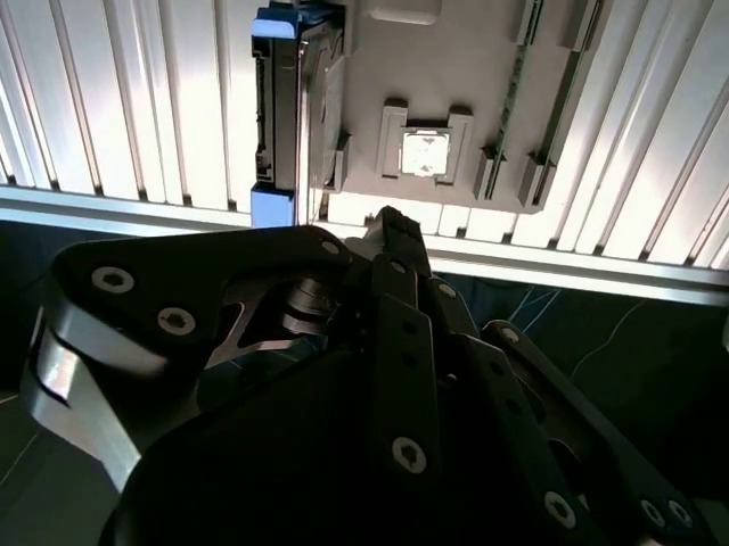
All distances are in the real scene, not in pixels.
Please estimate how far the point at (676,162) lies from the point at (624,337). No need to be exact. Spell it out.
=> one thousand three hundred one millimetres
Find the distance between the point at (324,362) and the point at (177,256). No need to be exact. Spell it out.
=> thirty-four millimetres
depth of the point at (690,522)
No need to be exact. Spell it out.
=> eighty-two millimetres
